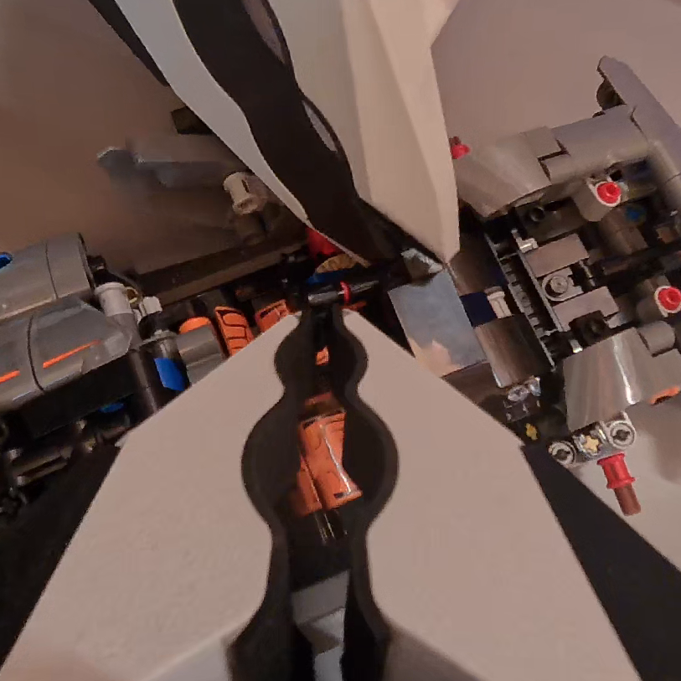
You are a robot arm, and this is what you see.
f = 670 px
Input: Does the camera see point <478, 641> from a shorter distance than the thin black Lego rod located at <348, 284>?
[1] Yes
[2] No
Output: [1]
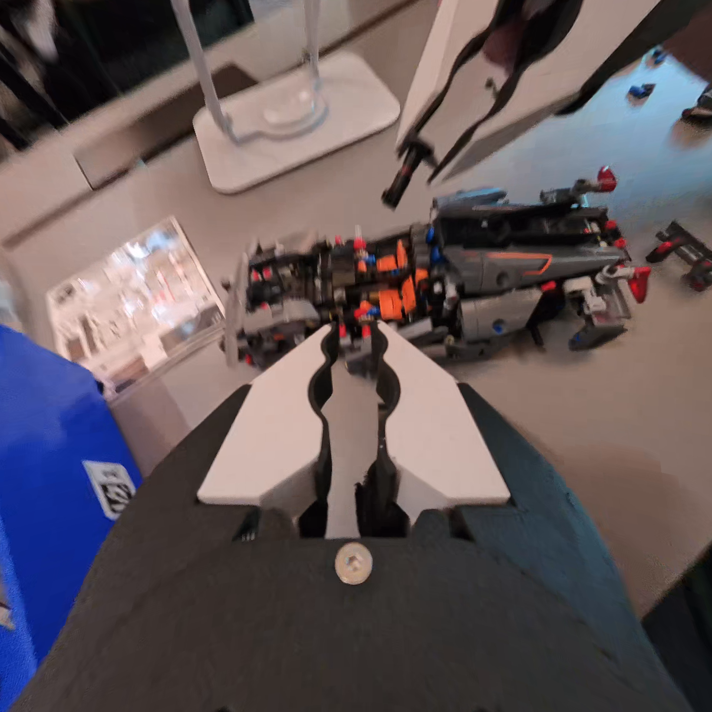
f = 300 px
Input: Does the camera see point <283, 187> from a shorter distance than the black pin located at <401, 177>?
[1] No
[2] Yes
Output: [1]
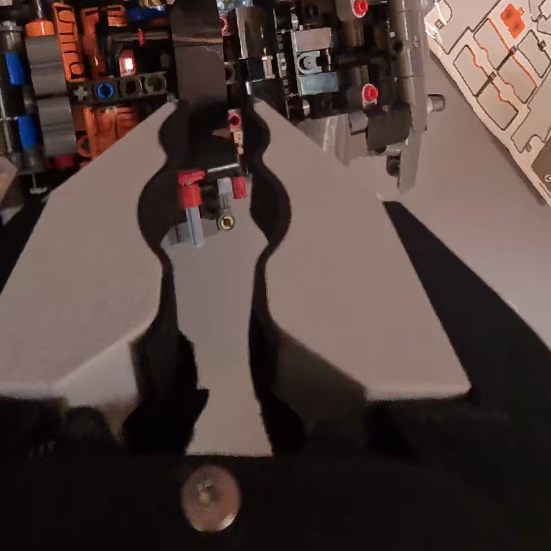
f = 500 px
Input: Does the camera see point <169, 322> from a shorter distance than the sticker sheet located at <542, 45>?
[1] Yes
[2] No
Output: [1]
